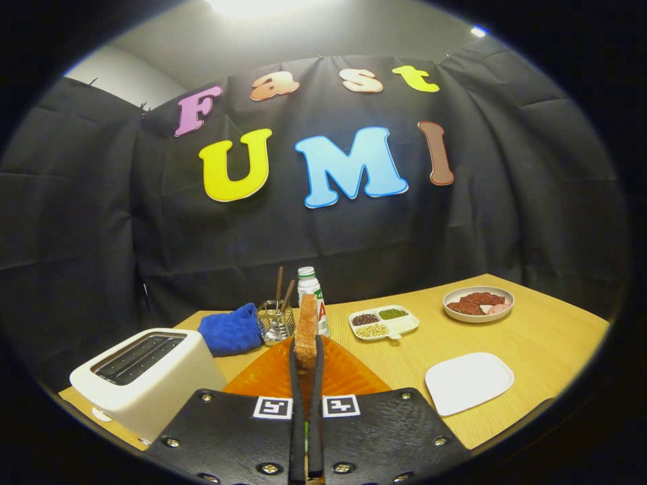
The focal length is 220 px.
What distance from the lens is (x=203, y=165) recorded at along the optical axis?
71.9 cm

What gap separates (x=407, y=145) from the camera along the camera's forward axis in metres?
0.67

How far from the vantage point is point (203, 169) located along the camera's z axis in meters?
0.72

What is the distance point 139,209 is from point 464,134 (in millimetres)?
1441

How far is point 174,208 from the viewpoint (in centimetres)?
72.3

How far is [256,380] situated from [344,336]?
45.6 cm

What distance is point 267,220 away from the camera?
71.9 cm

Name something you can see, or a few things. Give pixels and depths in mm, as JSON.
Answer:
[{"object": "orange ribbed plate", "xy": [349, 377], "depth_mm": 85}]

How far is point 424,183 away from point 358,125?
1.080 feet

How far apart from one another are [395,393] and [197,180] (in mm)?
902

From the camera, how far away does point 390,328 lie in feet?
1.52

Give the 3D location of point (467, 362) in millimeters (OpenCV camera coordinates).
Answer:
(259, 234, 266)

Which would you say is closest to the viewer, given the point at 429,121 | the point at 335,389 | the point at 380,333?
the point at 335,389

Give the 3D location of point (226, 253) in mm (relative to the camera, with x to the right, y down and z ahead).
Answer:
(-341, 43, 727)

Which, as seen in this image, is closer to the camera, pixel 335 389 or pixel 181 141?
pixel 335 389

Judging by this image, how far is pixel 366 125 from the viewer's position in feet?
2.22

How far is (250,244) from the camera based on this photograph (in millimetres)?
724
